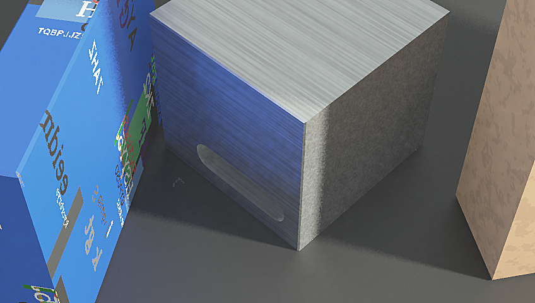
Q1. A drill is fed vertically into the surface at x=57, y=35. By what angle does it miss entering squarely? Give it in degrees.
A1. 0

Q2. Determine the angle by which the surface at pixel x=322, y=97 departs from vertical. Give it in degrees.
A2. 90

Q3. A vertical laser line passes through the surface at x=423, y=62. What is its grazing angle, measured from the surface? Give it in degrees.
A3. 0

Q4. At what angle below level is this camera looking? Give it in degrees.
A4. 49

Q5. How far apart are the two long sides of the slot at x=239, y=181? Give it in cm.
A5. 1.1

